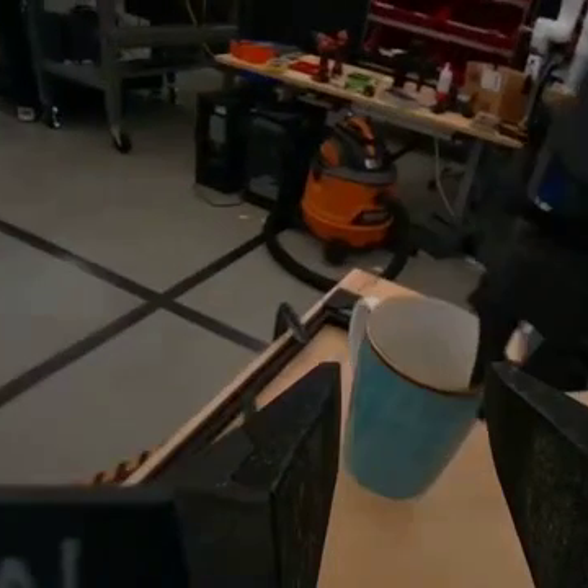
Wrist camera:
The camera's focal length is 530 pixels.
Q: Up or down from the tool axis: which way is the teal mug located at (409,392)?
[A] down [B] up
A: [A] down
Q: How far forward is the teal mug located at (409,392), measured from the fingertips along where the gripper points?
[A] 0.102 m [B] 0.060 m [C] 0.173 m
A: [C] 0.173 m
